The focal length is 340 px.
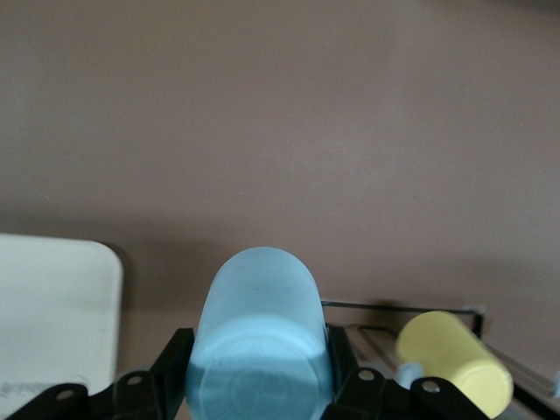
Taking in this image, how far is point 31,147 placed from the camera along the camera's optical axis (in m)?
0.360

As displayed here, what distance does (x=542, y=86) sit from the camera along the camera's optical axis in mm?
444

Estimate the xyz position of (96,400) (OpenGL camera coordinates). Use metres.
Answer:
(-0.060, -0.060, -0.109)

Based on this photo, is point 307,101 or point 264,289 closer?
point 264,289

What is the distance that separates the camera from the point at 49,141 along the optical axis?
362 millimetres

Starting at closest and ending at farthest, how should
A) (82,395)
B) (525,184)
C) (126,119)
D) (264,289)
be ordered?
(82,395)
(264,289)
(126,119)
(525,184)

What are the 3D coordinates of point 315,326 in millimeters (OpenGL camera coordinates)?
(13, -46, -136)

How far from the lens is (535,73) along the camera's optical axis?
44.2 centimetres

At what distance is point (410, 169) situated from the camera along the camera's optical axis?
42.7 cm

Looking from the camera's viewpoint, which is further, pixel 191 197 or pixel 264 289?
pixel 191 197

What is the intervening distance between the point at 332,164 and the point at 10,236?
36.7 centimetres

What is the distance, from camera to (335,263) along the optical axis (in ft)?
1.380

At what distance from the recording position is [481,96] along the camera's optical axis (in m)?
0.433

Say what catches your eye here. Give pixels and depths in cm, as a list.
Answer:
- yellow cup (455, 360): 28.7 cm

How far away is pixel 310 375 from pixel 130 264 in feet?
1.046

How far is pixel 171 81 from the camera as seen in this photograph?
376 mm

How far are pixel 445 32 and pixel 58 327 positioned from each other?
577mm

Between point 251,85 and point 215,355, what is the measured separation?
13.17 inches
